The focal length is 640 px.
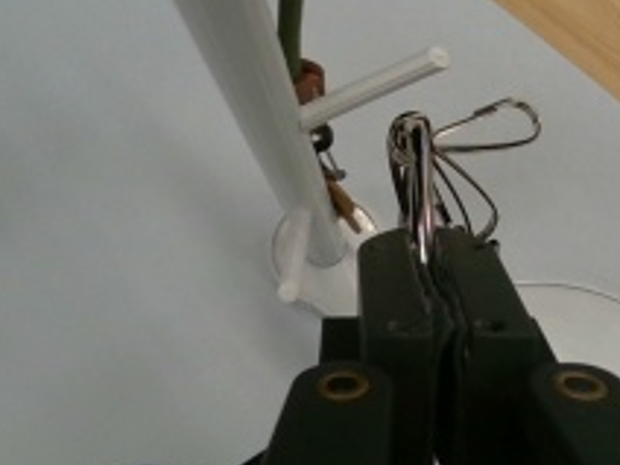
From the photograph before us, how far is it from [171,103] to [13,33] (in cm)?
12.1

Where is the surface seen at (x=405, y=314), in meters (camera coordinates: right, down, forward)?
(0.013, 0.011, 0.084)

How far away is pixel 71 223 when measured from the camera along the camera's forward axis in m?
0.362

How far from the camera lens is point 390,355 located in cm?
7.9

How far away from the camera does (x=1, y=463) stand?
1.059ft

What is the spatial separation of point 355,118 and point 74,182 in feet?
0.530

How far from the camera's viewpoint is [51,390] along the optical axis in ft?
1.086

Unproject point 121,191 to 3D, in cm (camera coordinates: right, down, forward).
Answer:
(-10.3, -2.3, 36.3)

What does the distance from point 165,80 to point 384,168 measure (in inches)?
5.61

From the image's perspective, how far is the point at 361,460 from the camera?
6.0 cm

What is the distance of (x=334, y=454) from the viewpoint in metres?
0.061

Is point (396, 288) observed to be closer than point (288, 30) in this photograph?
Yes

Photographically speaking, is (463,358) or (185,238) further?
(185,238)

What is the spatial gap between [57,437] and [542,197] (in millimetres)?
272

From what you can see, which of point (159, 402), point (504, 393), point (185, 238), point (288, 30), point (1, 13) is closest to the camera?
point (504, 393)

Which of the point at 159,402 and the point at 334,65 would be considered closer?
the point at 159,402

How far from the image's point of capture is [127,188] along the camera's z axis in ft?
1.192

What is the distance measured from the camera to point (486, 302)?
0.281 ft

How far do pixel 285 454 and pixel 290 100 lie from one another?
139 millimetres

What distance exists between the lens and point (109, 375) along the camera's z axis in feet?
1.076

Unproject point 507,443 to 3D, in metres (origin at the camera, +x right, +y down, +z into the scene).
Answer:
(0.025, 0.027, 0.079)

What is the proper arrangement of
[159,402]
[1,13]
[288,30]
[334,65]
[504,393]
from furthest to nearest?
[1,13]
[334,65]
[159,402]
[288,30]
[504,393]

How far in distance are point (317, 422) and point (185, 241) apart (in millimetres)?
288
